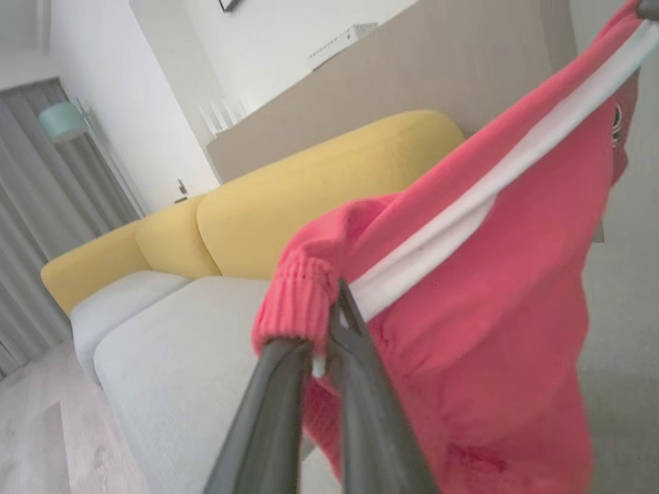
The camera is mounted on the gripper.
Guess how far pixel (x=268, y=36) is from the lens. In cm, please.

144.2 centimeters.

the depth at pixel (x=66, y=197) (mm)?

2818 millimeters.

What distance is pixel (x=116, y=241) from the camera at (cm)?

233.0 centimeters.

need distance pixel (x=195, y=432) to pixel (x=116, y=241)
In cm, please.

224.9 centimeters.

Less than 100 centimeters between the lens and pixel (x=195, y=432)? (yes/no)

Yes.

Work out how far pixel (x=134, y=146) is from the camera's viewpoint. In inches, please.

91.4 inches.

